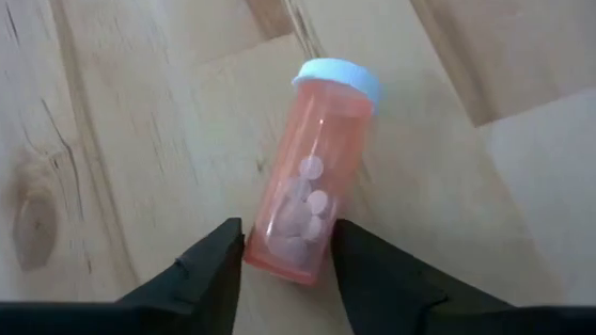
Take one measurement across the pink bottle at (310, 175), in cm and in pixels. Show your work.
Physical size ≈ 6.3 cm
Edges: (282, 276), (344, 61)
Size in the image = √((344 − 282)² + (276 − 61)²) = 224 px
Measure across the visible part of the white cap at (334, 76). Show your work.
Physical size ≈ 2.4 cm
Edges: (301, 67), (379, 89)
Size in the image = √((379 − 301)² + (89 − 67)²) = 81 px
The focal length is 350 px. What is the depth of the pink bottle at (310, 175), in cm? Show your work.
Distance from the camera = focal length × physical size ÷ size in the image = 350 × 6.3 ÷ 224 = 9.8 cm
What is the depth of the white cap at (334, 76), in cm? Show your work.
Distance from the camera = focal length × physical size ÷ size in the image = 350 × 2.4 ÷ 81 = 10.4 cm
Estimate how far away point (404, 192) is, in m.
0.114
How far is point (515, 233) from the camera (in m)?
0.108
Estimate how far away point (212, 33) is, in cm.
13.1
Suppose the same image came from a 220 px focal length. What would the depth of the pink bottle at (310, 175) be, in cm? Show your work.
Distance from the camera = focal length × physical size ÷ size in the image = 220 × 6.3 ÷ 224 = 6.2 cm
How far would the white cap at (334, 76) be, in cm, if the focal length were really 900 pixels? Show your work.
Distance from the camera = focal length × physical size ÷ size in the image = 900 × 2.4 ÷ 81 = 26.7 cm
